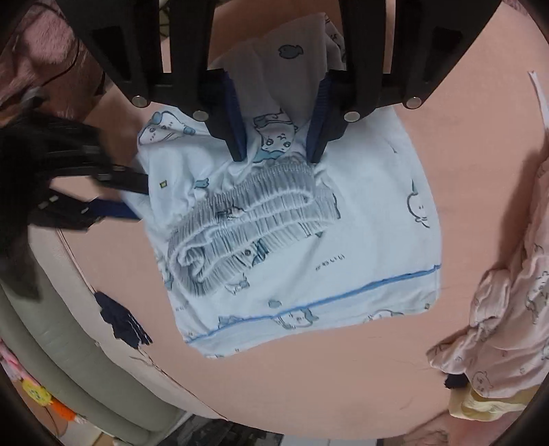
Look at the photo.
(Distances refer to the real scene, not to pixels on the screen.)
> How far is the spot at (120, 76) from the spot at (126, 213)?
15.9 centimeters.
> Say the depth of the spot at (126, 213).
16.9 centimeters.
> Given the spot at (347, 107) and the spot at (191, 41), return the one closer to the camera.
The spot at (191, 41).
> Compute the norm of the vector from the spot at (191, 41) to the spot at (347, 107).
6.3 centimeters.
